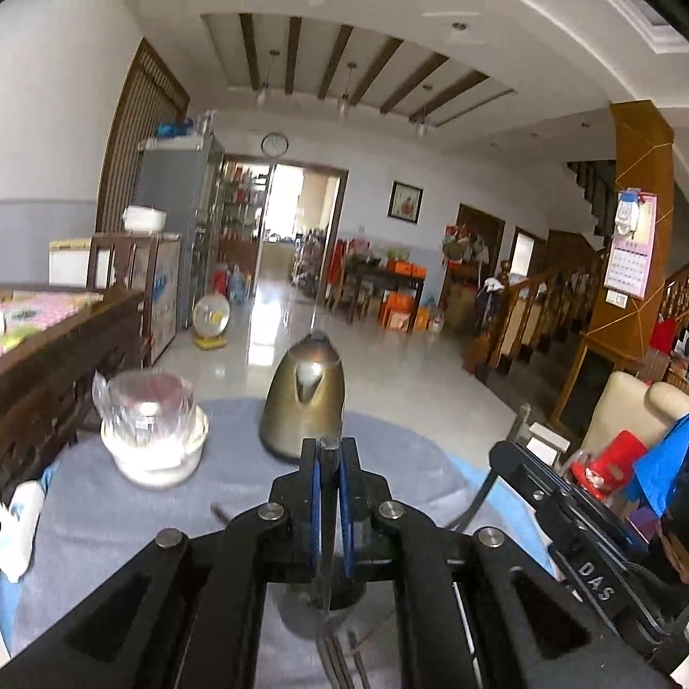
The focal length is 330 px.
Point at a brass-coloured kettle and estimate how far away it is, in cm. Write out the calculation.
Position in the image: (304, 405)
Edge pixels: (291, 459), (326, 335)
Span in pixels = √((326 - 291)² + (459 - 335)²) = 129 px
Actual span ≈ 23.4 cm
Distance = focal length · actual span / span in pixels = 330 · 23.4 / 129 = 59.9 cm
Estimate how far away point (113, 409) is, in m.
0.40
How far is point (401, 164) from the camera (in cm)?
398.8
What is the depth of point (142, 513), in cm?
40.3
